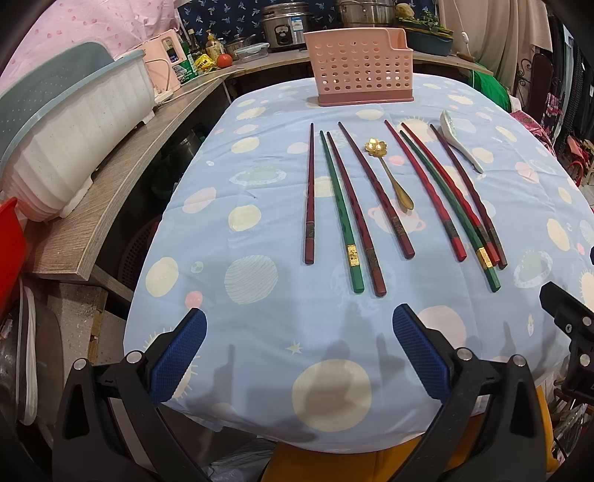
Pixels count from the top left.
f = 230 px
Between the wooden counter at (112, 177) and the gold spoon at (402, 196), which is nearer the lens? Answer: gold spoon
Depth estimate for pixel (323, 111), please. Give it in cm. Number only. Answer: 34.8
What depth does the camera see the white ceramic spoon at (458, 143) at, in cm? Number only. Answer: 22.4
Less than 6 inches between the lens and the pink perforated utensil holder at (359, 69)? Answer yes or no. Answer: no
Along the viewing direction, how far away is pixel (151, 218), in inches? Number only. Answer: 23.0
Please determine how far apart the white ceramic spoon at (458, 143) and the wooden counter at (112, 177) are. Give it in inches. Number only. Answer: 19.4
